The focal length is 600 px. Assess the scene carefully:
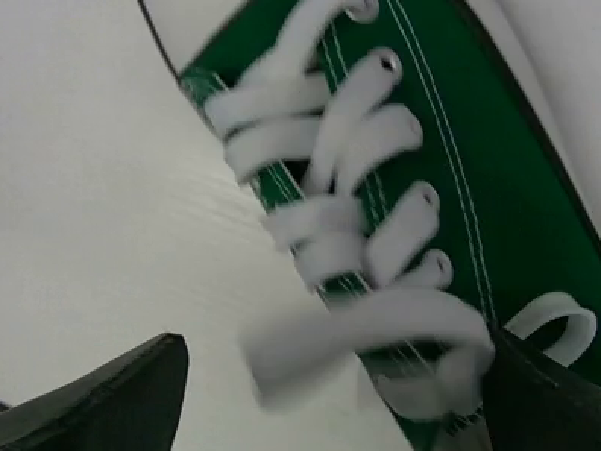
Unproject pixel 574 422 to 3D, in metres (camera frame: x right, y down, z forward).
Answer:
(0.039, 0.028, 0.081)

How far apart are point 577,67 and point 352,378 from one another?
14.1 cm

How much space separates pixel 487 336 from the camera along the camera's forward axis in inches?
5.29

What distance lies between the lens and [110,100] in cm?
26.6

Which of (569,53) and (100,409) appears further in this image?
(569,53)

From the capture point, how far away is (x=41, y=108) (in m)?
0.284

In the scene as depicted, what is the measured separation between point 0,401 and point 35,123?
0.153 m

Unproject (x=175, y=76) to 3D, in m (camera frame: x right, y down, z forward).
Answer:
(-0.049, -0.059, 0.247)

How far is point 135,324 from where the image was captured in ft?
0.936

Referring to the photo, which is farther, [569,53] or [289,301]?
[289,301]

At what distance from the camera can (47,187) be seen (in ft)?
0.961

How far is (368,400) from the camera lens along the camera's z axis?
0.780ft

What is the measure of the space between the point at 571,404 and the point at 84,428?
7.6 centimetres

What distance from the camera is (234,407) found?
269 mm

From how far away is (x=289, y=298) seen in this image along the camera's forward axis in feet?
0.805

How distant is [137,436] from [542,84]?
15.6 cm

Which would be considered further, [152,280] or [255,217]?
[152,280]
